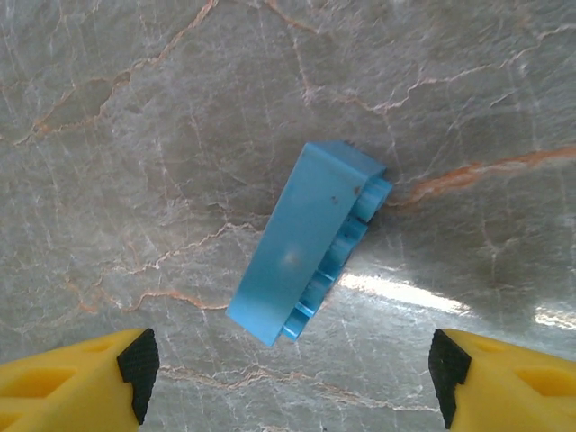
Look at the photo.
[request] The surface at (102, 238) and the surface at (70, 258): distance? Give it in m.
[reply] 0.03 meters
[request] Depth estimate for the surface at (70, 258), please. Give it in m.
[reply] 0.20 meters
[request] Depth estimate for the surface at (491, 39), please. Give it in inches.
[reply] 4 inches
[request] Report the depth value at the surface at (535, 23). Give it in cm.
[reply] 9 centimeters
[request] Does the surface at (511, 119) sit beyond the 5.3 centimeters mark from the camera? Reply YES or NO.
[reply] YES
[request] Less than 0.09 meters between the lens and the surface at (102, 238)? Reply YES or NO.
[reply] NO
